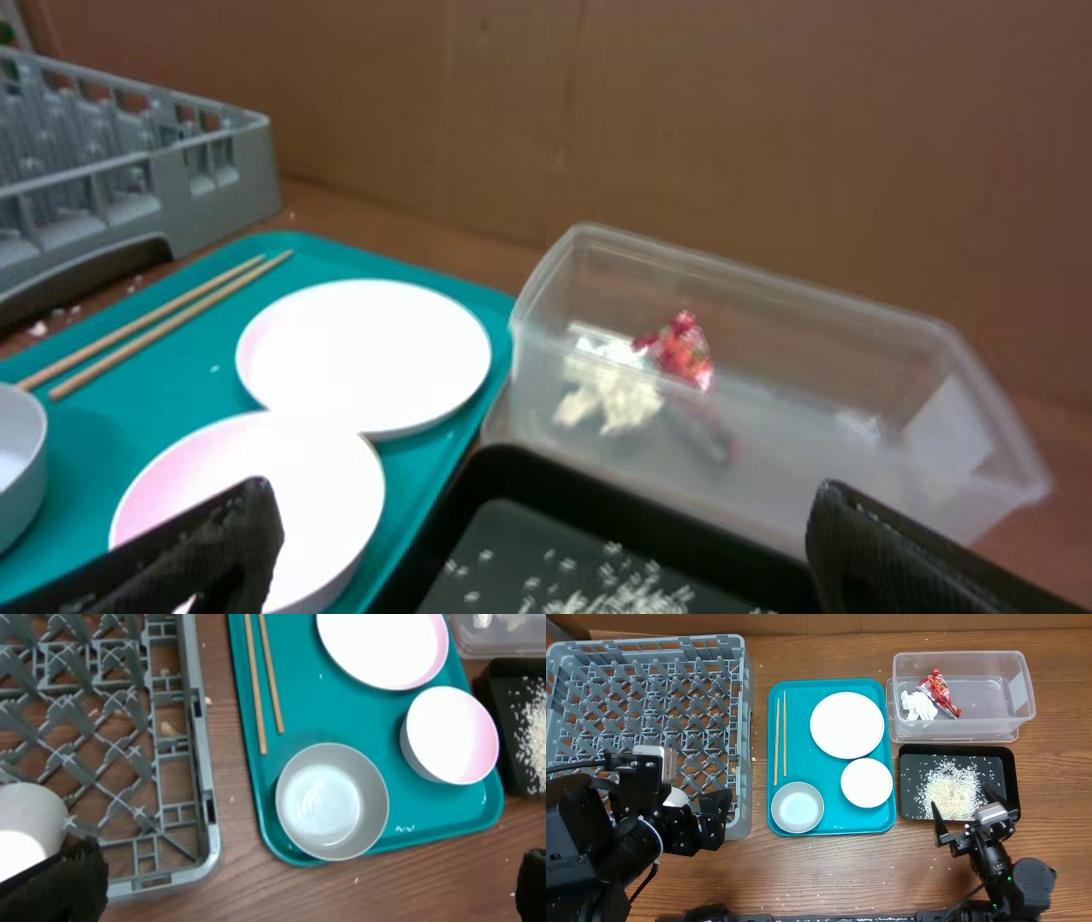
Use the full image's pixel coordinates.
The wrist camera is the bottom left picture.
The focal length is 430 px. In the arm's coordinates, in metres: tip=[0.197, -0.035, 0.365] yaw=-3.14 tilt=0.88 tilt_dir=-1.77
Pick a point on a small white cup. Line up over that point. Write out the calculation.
Small white cup: pixel (8, 857)
Where the gripper would land: (221, 885)
Offset right in the picture ≈ -0.156 m
Offset up in the picture ≈ 0.013 m
Picture right, in the arm's axes = (cos(yaw), sin(yaw)) = (cos(-3.14), sin(-3.14)) = (-1.000, -0.002)
Picture up, in the arm's axes = (-sin(yaw), cos(yaw)) = (0.002, -1.000)
Move = offset right × picture right + offset up × picture up = -0.156 × (-1.000, -0.002) + 0.013 × (0.002, -1.000) = (0.156, -0.013) m
New position = tip + move = (0.197, -0.035) + (0.156, -0.013) = (0.353, -0.048) m
Distance to move = √(0.156² + (-0.013)²) = 0.157 m
Already lined up (within 0.02 m)? 0.157 ≥ 0.02, so no
